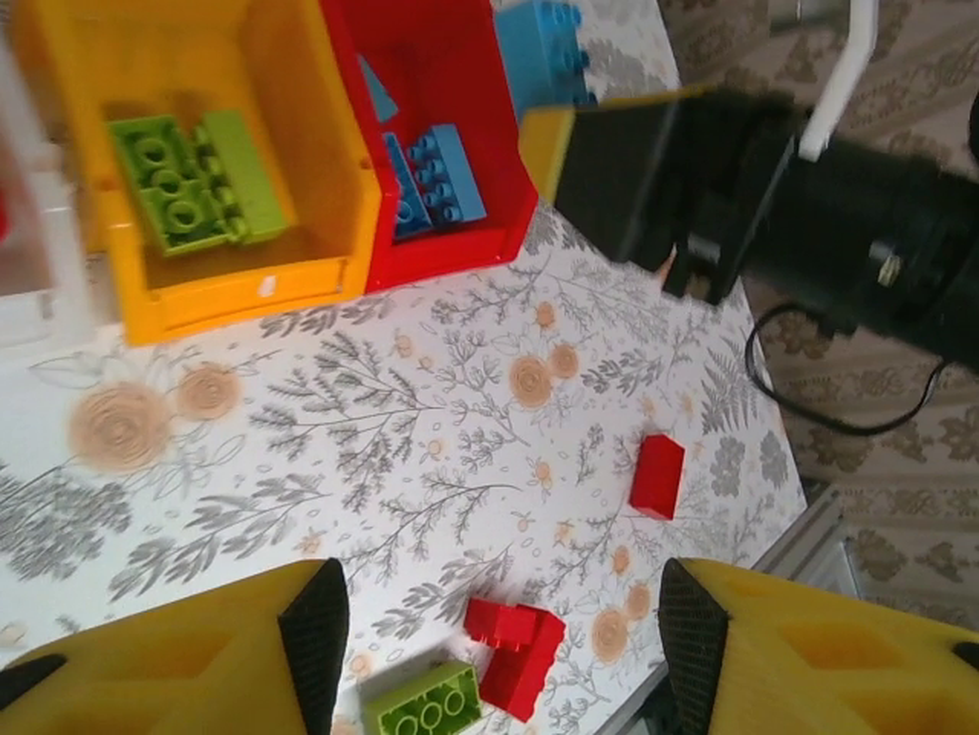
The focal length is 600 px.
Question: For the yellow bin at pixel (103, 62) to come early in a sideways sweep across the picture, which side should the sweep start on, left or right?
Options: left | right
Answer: left

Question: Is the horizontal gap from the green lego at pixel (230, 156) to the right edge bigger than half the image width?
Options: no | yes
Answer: yes

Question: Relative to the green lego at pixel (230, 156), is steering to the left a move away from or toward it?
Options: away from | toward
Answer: toward

